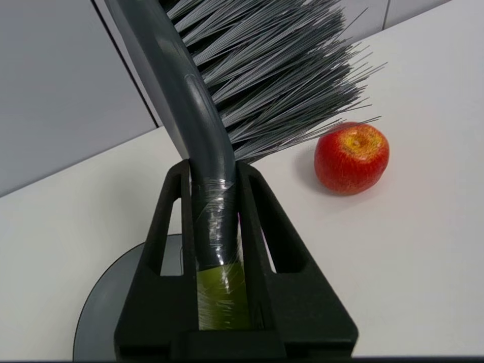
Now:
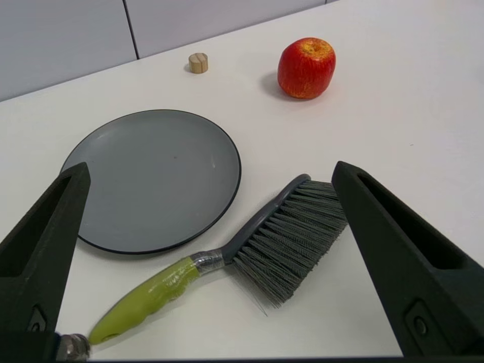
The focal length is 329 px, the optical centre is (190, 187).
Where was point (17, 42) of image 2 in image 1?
[30, 134]
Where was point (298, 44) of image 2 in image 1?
[338, 138]
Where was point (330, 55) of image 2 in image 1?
[381, 151]
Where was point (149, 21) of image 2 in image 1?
hidden
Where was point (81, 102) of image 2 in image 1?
[98, 190]
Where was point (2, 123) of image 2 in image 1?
[24, 215]
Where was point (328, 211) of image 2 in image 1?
out of view
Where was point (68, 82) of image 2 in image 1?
[87, 160]
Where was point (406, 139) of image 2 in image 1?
out of view
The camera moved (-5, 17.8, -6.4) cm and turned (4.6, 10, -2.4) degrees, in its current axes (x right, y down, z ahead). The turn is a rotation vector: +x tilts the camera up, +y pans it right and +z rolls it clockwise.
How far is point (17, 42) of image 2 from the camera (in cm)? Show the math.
In image 1: (30, 134)
Lens distortion: small
Without the rotation = (30, 134) rotated by (-4.6, -10, 2.4) degrees = (-44, 148)
Disparity in y = 148 - 42 = 106 px
Pixels from centre = 148 - 187 = -39 px
Depth = (focal length × move down - pixels from centre × move ahead) / disparity = (329 × 17.8 - (-39) × (-6.4)) / 106 = (5856.2 - 249.6) / 106 = 5606.6 / 106 = 52.9 cm
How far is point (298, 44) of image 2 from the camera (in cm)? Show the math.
In image 1: (338, 138)
Lens distortion: small
Without the rotation = (338, 138) rotated by (-4.6, -10, 2.4) degrees = (274, 172)
Disparity in y = 172 - 44 = 128 px
Pixels from centre = 172 - 187 = -15 px
Depth = (focal length × move down - pixels from centre × move ahead) / disparity = (329 × 17.8 - (-15) × (-6.4)) / 128 = (5856.2 - 96) / 128 = 5760.2 / 128 = 45.0 cm
